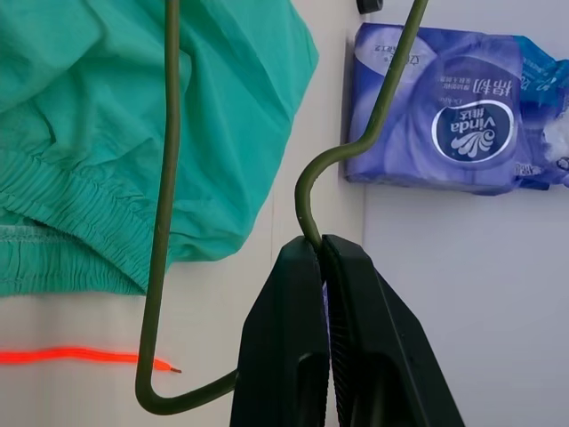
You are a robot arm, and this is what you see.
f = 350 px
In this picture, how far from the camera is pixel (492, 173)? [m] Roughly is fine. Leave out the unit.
0.51
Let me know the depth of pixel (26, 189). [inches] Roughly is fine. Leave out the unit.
5
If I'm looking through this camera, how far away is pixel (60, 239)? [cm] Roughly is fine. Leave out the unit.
15
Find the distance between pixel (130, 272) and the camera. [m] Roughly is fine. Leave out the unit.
0.17
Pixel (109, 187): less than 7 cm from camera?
No
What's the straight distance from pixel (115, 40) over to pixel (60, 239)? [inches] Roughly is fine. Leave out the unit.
3
